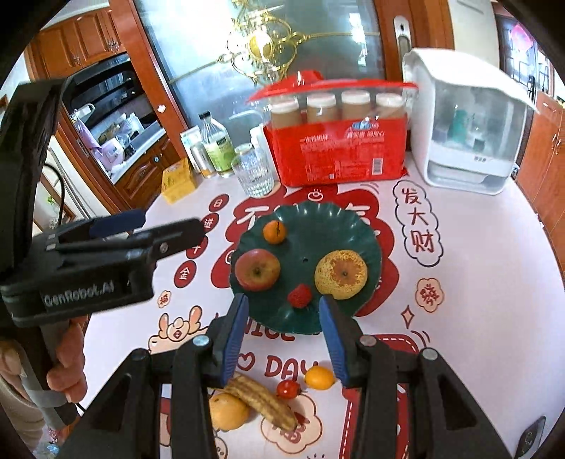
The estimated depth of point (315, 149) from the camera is 38.4 centimetres.
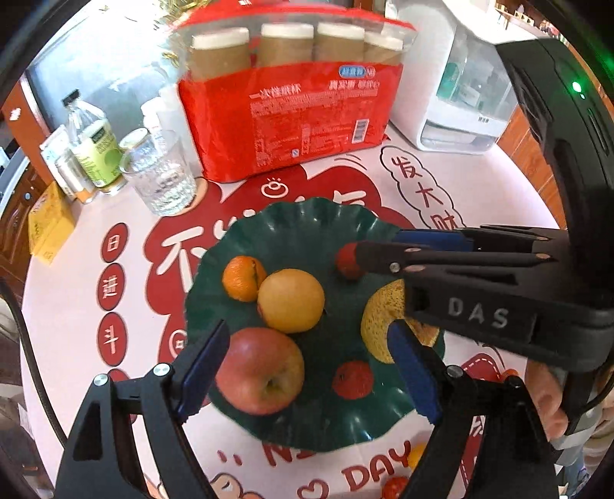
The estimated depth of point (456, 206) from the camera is 29.6 centimetres.
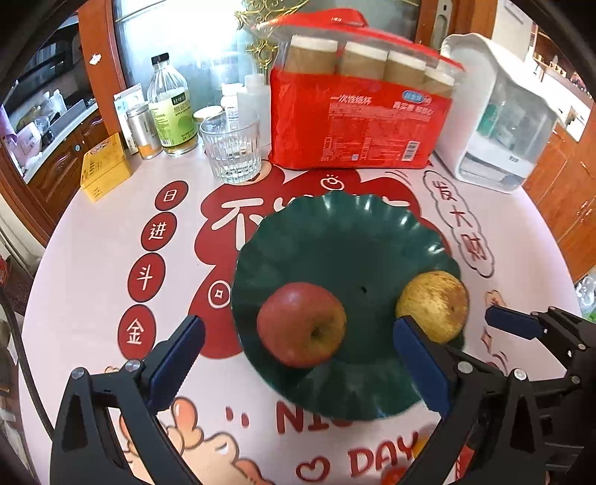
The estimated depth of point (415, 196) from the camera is 31.5 centimetres.
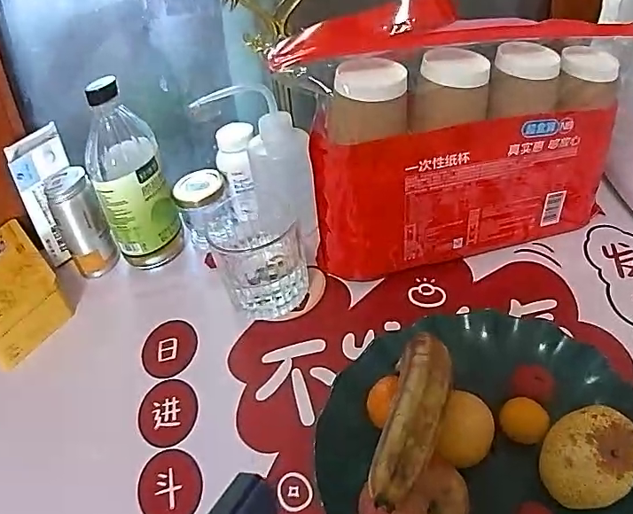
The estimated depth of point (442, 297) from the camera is 47.9 centimetres.
